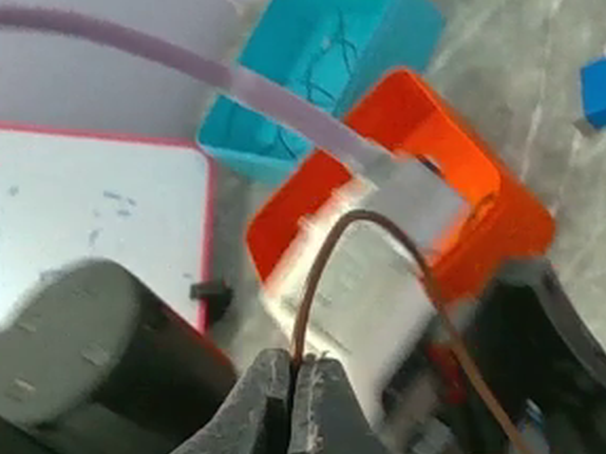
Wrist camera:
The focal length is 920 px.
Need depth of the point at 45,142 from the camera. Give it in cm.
Roughly 83.4 cm from the viewpoint.
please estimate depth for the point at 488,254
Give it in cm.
56.7 cm.
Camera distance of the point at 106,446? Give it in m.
Roughly 0.269 m from the viewpoint.
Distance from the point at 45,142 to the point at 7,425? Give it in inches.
They're about 23.5 in apart.
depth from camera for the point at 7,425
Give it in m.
About 0.271 m.
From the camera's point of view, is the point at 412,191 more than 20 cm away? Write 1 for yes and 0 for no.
1
